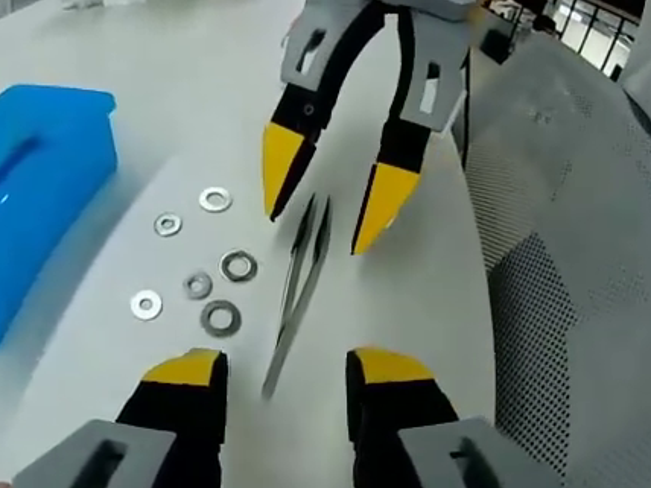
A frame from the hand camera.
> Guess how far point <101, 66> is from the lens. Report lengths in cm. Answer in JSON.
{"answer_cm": 25.9}
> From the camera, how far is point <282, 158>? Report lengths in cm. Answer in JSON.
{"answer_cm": 15.0}
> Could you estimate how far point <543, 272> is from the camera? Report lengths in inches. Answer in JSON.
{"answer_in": 8.3}
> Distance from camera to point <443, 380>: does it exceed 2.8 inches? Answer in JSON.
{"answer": true}
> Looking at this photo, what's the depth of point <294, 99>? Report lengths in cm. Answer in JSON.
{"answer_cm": 14.3}
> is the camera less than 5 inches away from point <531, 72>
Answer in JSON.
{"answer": false}
